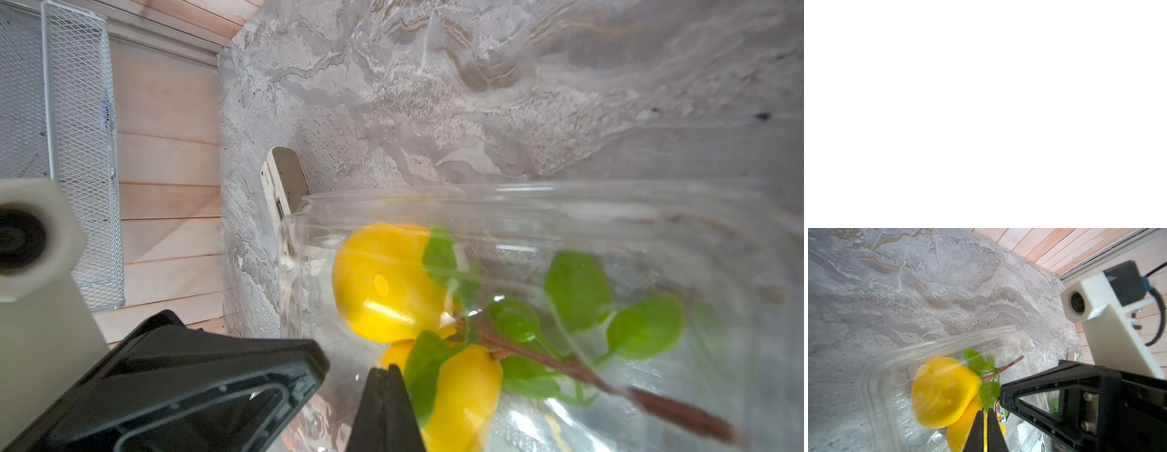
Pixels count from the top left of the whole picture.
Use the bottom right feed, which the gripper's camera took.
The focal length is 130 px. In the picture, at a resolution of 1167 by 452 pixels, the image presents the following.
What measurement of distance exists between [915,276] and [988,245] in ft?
0.614

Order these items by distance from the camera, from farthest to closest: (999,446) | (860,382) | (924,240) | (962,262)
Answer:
(962,262)
(924,240)
(860,382)
(999,446)

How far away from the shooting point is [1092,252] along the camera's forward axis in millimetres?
515

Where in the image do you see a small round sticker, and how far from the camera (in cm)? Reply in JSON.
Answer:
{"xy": [1001, 413], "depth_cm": 12.3}

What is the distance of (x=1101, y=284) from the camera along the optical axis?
88 mm

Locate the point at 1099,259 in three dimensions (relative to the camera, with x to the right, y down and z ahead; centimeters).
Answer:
(46.0, -31.3, 54.3)

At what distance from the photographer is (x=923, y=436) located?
0.133m

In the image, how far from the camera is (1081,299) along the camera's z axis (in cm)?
9.7

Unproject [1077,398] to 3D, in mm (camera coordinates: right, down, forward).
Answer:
(72, 43, 103)

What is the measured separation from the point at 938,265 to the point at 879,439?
0.200 meters

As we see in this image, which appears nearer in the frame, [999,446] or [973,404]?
[999,446]

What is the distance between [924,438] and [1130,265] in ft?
0.723

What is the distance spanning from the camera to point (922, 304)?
161 millimetres

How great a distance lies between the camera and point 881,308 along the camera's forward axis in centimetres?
13.3

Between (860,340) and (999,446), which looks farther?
(860,340)

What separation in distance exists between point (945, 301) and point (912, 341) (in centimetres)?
7.0

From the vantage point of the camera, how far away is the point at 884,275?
141 millimetres

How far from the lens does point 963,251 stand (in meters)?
0.228
